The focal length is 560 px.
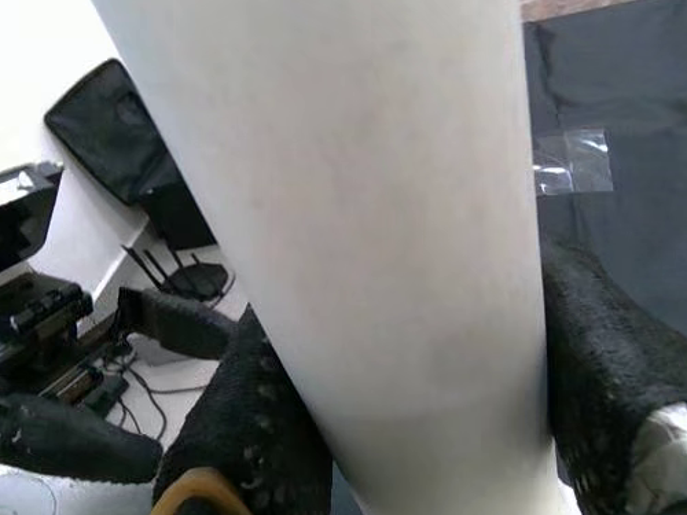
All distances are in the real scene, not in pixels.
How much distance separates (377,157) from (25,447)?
19.6cm

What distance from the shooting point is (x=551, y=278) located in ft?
0.233

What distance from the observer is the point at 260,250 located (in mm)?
57

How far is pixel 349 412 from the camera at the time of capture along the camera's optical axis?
0.212ft

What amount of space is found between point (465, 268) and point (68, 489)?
23.4cm

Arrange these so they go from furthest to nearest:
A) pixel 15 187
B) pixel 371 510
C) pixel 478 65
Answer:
pixel 15 187, pixel 371 510, pixel 478 65

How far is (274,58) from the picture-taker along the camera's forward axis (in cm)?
5.3

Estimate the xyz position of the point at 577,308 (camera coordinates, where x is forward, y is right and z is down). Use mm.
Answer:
(65, 28, 6)

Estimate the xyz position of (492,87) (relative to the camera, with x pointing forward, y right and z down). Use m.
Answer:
(0.055, 0.015, -0.017)

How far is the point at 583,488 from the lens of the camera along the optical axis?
0.215 ft

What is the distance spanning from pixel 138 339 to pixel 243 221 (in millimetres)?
244

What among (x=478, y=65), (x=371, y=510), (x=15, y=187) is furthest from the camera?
(x=15, y=187)

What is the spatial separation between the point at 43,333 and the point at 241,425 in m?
0.189

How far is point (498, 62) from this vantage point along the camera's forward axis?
5.6 centimetres

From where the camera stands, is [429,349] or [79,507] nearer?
[429,349]

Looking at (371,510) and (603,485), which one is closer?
(603,485)

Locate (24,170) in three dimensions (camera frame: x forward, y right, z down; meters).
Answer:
(0.213, -0.118, -0.032)

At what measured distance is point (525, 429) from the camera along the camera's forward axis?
7.0cm

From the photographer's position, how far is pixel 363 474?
0.245 feet

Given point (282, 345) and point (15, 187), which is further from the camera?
point (15, 187)

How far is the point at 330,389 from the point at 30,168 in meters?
0.197

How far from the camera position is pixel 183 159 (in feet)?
0.194

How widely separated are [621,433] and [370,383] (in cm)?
2.7
